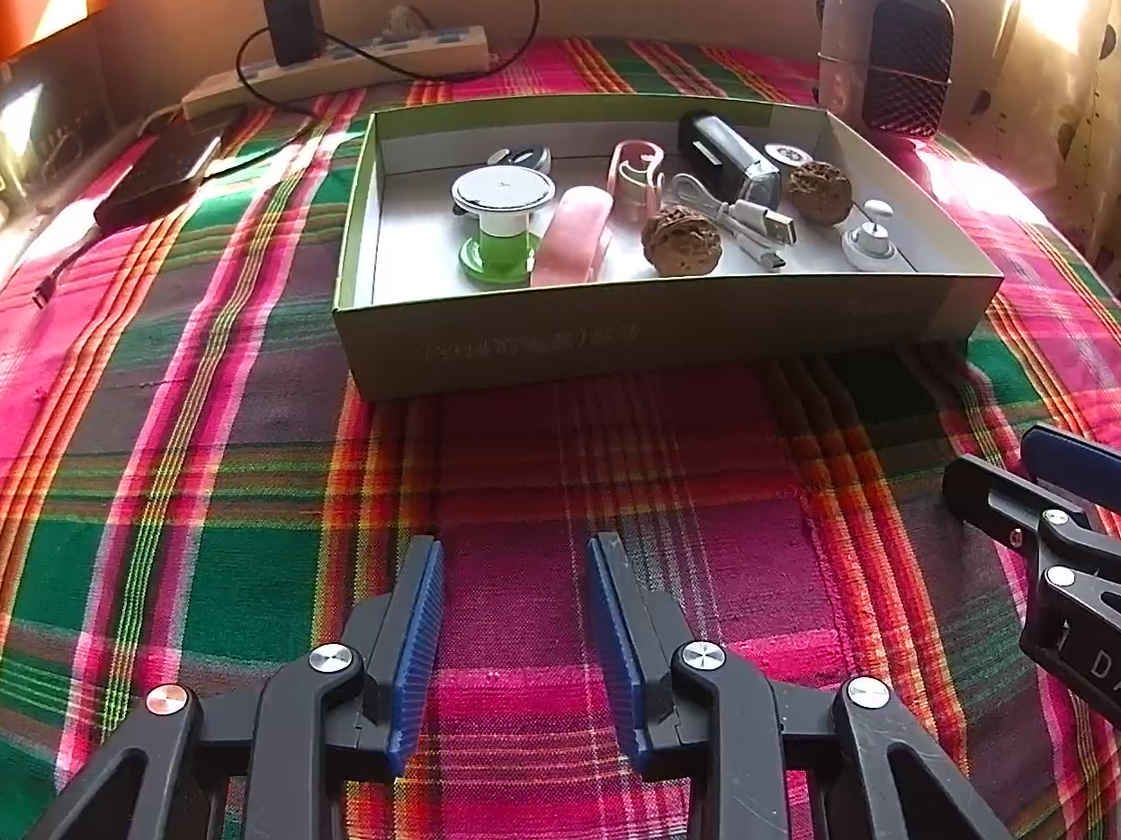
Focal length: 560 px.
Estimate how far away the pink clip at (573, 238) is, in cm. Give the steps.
True size ≈ 1.8 cm
Edge pixels: (546, 233), (603, 244)
Apparent size = √((603 − 546)² + (244 − 233)²) = 58 px
Distance = focal length × true size / apparent size = 560 × 1.8 / 58 = 17.4 cm
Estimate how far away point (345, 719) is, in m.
0.069
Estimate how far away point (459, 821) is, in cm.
9.0
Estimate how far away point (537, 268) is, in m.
0.168
